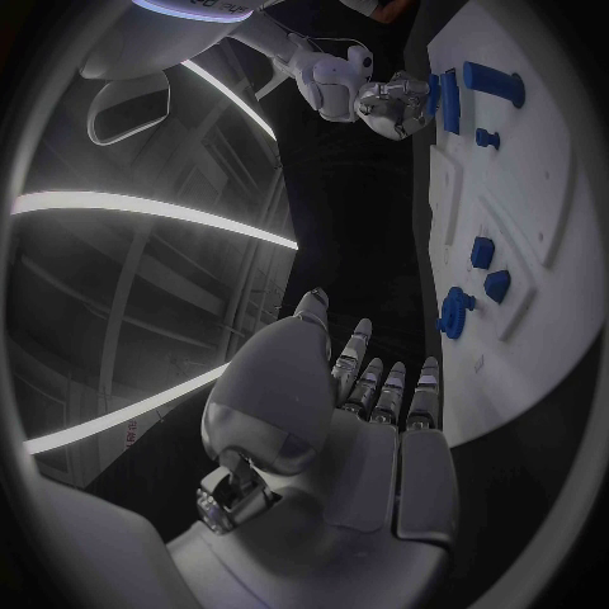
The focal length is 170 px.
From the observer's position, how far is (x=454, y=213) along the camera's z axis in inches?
7.24

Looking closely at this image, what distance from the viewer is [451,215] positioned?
187 mm

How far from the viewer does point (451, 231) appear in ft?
0.654
